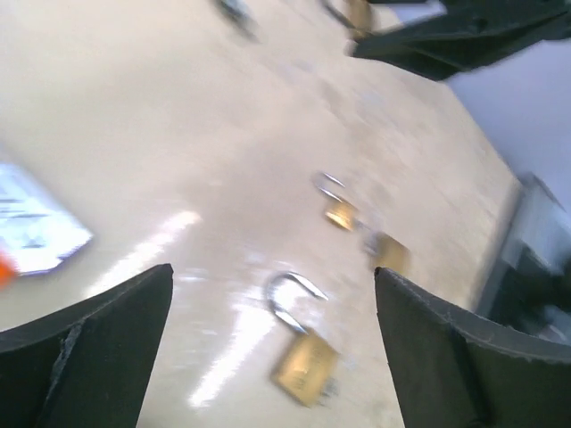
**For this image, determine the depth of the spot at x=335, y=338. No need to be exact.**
Estimated at 41 centimeters.

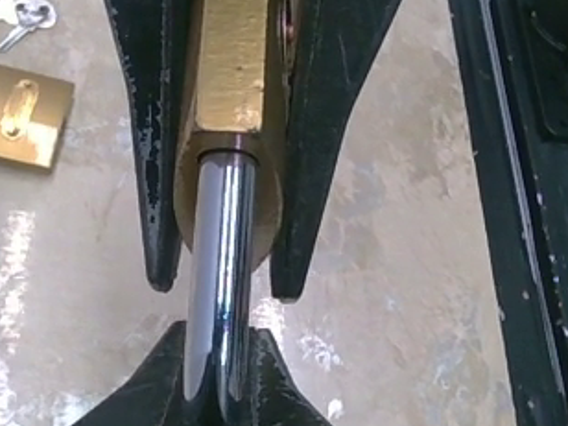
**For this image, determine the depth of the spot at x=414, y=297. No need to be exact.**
Estimated at 42 centimeters.

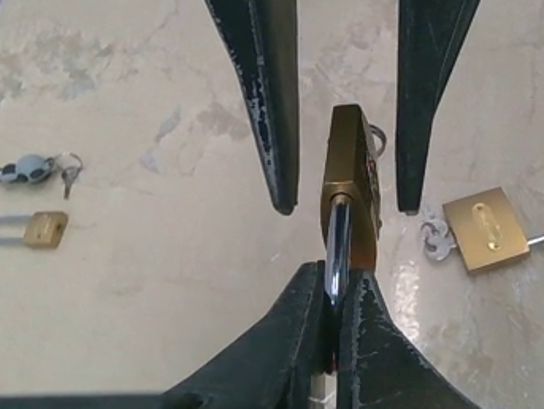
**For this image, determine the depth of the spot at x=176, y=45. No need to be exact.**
Estimated at 63 centimeters.

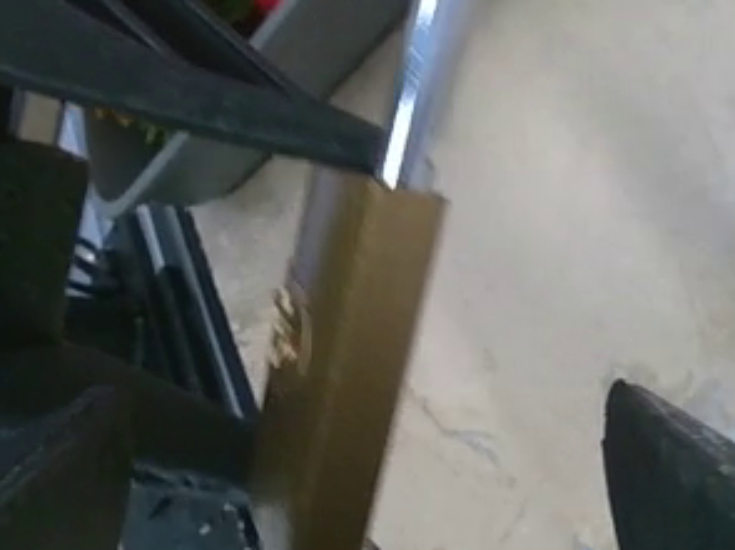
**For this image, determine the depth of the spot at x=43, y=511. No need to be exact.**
Estimated at 11 centimeters.

